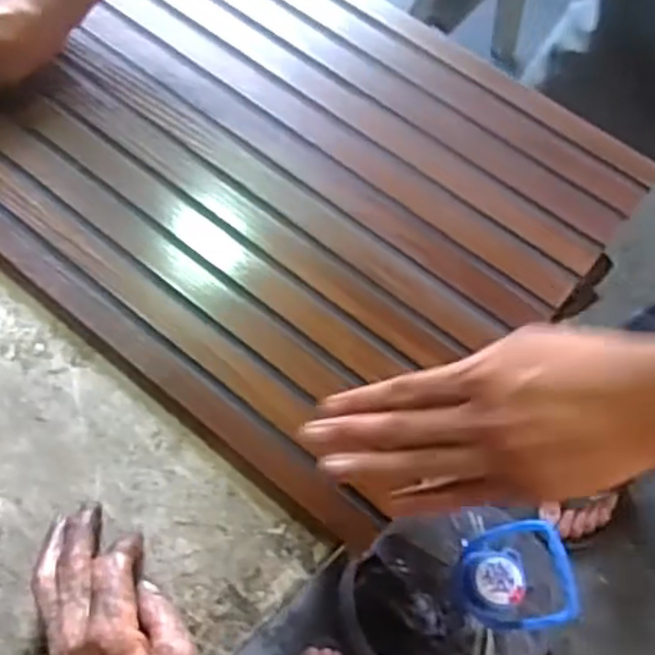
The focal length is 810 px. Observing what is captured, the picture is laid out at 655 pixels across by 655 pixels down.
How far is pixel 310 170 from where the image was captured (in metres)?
0.62

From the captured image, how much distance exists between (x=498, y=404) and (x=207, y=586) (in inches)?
8.24

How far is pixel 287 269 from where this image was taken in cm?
58.7

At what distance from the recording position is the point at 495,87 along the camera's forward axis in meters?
0.66

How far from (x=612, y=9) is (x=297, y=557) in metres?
0.55

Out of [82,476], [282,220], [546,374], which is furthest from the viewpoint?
[282,220]

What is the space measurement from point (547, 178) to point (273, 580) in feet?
1.17

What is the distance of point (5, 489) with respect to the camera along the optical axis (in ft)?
1.64

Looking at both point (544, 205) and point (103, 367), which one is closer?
point (103, 367)

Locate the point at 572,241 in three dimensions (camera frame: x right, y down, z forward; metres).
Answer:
(0.169, -0.060, 0.611)

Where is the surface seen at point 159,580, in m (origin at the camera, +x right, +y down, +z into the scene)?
(-0.106, 0.159, 0.493)

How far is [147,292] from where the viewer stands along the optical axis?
55.7cm

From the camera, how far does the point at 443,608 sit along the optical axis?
1.17 m

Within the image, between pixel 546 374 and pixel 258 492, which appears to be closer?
pixel 546 374

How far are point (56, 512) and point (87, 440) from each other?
0.166 ft

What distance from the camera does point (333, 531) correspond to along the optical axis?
20.30 inches

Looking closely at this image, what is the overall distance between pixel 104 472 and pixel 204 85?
0.31 metres

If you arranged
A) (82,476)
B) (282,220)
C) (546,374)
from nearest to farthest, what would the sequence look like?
1. (546,374)
2. (82,476)
3. (282,220)

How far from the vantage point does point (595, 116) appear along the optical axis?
0.81m

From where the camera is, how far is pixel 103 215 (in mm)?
575

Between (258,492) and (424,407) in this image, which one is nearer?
(424,407)

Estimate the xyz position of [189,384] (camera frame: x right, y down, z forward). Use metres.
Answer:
(-0.093, 0.038, 0.528)

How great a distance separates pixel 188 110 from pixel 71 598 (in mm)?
371
